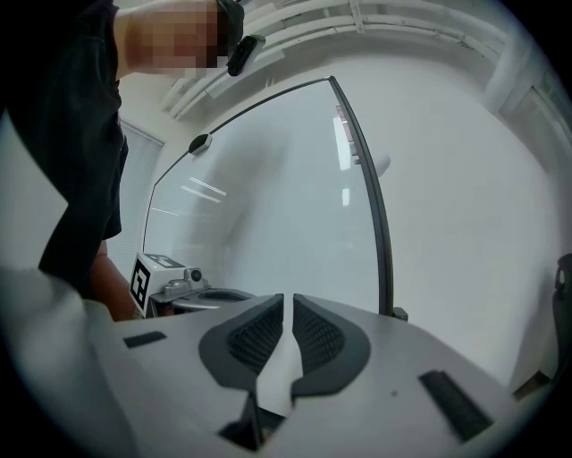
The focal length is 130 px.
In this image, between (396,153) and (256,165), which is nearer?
(396,153)

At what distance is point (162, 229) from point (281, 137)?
0.667 metres

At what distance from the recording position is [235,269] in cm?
27.3

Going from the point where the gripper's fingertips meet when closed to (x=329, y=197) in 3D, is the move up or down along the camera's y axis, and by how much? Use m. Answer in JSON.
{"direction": "up", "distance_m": 0.105}

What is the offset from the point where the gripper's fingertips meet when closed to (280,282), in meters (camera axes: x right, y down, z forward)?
(-0.006, 0.043, 0.123)

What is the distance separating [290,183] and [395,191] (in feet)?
0.635

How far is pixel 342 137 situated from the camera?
0.222 metres

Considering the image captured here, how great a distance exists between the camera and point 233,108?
1.038 m

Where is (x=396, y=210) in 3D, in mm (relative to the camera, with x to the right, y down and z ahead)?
(181, -29, 189)

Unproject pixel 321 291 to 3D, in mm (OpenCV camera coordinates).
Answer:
(53, 100, 200)

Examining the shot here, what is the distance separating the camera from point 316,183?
232 mm

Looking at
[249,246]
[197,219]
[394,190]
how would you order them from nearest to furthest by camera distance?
[394,190], [249,246], [197,219]

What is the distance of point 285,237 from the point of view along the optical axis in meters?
0.240

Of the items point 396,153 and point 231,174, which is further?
point 231,174

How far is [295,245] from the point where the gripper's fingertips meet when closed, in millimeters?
128

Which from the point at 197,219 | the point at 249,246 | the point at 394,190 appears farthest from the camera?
the point at 197,219

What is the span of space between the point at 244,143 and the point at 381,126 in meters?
0.347

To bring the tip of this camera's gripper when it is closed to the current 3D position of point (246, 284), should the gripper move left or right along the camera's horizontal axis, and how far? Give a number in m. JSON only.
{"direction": "left", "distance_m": 0.077}

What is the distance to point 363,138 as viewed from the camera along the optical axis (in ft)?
0.663

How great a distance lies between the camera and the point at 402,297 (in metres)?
0.162

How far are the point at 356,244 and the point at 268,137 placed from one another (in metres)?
0.316

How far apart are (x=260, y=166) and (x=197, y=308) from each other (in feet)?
0.950

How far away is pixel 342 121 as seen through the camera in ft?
0.742

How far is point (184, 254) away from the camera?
14.70 inches

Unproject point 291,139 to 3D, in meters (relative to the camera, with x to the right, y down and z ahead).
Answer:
(0.009, -0.198, 0.272)

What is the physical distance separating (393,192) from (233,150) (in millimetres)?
411
